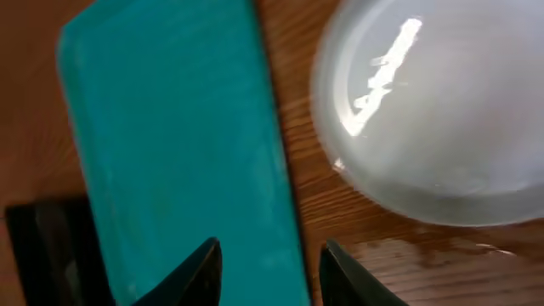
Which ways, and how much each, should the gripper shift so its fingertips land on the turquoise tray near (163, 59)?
left by 121 millimetres, up by 37 millimetres, forward by 251 millimetres

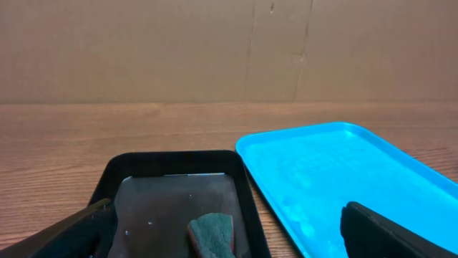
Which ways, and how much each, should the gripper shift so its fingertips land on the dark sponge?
left by 20 millimetres, down by 132 millimetres, forward by 105 millimetres

